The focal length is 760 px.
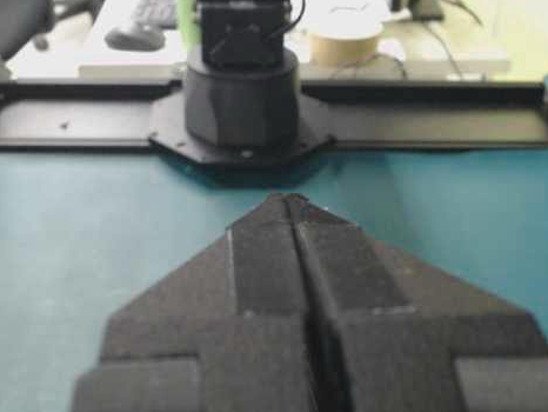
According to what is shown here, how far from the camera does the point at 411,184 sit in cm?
63.6

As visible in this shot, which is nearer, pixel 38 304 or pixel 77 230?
pixel 38 304

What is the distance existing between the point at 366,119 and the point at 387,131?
0.101 feet

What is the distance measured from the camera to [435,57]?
1.003m

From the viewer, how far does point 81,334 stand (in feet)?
1.583

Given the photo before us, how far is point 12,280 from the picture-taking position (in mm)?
527

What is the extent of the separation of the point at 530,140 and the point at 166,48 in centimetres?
49.5

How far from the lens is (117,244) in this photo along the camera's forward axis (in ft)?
1.863

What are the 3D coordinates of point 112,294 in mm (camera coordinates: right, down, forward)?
(-110, 61, 518)

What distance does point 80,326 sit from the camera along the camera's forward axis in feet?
1.604

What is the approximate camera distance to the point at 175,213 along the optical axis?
23.86 inches

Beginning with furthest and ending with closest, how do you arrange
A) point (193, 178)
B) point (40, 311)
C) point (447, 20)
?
point (447, 20)
point (193, 178)
point (40, 311)

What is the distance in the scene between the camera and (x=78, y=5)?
279.4 centimetres

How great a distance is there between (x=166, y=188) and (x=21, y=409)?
0.251 meters

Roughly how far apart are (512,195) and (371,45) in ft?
1.247

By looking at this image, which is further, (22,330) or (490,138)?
(490,138)

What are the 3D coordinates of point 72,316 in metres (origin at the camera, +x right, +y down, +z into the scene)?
(-0.132, 0.072, 0.498)

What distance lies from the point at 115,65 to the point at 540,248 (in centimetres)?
58.6

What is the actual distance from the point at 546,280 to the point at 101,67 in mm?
621

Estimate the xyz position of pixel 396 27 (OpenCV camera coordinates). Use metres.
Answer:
(0.175, -0.254, 1.093)

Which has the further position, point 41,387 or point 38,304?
point 38,304

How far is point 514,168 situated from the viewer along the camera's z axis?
66.4cm

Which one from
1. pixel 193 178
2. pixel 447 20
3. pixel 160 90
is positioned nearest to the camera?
pixel 193 178
